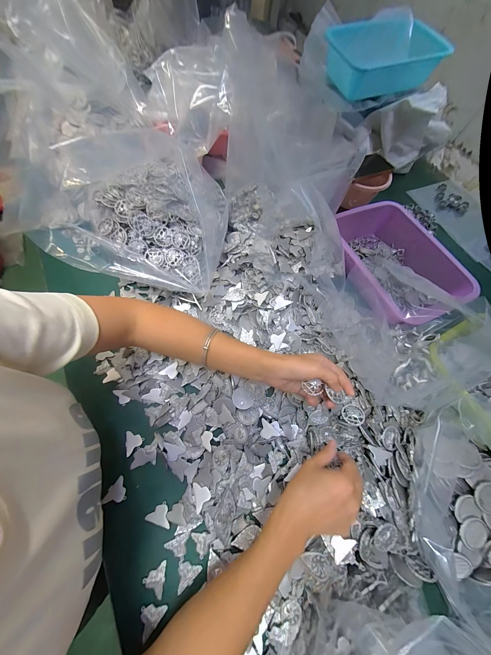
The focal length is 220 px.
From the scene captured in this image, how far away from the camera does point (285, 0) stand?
1547 mm

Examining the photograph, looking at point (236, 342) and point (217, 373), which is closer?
point (236, 342)

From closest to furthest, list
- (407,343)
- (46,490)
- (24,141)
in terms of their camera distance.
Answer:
(46,490) → (407,343) → (24,141)

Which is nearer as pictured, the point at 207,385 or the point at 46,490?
the point at 46,490

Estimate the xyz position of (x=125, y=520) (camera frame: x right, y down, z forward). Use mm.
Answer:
(-168, 271, 311)

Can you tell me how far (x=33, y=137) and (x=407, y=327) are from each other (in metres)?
0.878

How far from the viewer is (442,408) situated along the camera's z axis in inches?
14.21

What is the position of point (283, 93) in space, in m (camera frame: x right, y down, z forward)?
(0.075, -0.465, 0.439)

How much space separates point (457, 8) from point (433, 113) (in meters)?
1.357

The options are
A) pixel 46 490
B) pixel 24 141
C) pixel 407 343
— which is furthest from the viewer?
pixel 24 141

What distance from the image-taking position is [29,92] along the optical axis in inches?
15.88

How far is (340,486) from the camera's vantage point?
0.253 metres

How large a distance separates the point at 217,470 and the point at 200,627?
14.1 centimetres

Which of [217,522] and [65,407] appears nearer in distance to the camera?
[65,407]

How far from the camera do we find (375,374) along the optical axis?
1.284 ft

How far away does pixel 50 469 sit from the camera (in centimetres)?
19.1

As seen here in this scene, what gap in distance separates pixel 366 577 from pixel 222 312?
432 millimetres

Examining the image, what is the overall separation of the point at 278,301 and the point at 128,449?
13.72 inches

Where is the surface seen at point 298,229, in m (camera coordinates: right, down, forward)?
(0.109, -0.202, 0.455)

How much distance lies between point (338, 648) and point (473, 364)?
48.0cm

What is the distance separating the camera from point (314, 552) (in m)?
0.307

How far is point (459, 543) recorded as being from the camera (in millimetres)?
293

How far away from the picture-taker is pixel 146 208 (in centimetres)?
39.0
